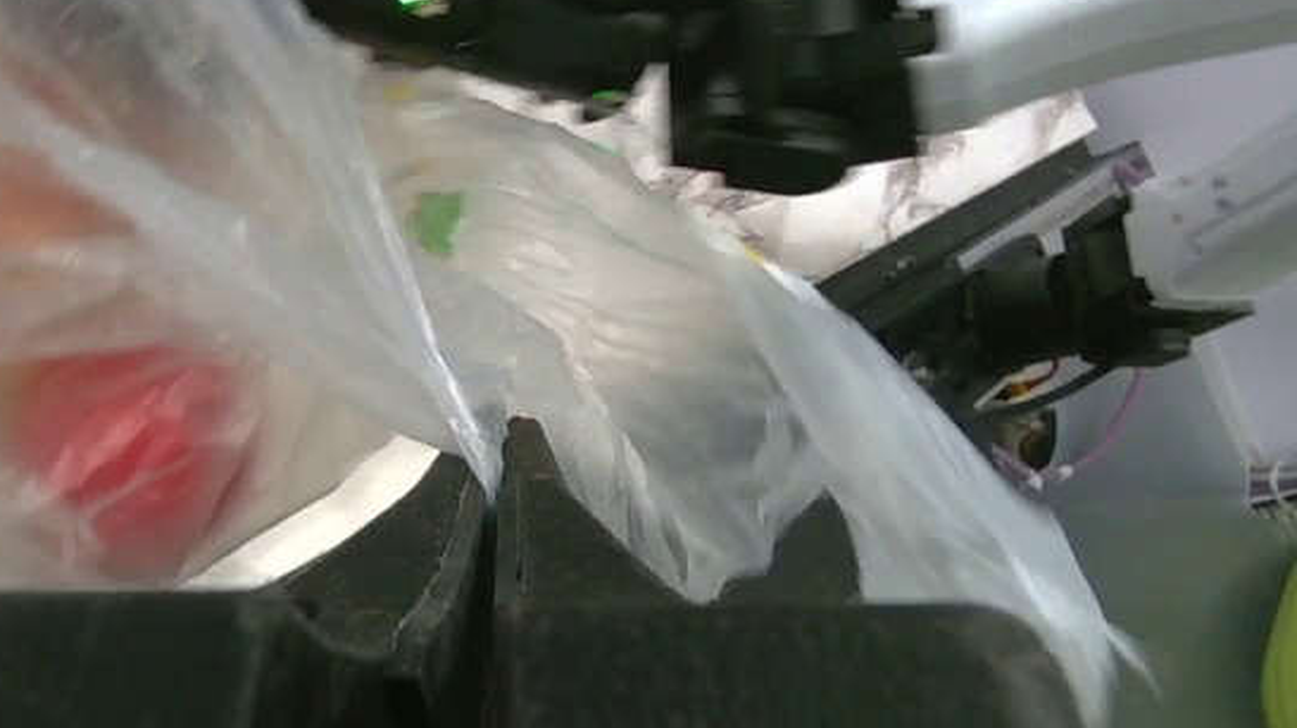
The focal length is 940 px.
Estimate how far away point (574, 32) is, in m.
0.251
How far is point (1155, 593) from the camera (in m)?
0.635
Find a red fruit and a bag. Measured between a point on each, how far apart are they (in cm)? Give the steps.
Red fruit: pixel (136, 434), depth ≈ 30.8 cm
Bag: pixel (89, 117), depth ≈ 27.6 cm
Gap across the image ≈ 9.8 cm
Depth gap = 30.8 - 27.6 = 3.2 cm
Distance = √(gap across the image² + depth gap²) = √(9.8² + 3.2²) = 10.3 cm
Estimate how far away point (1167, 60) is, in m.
0.251
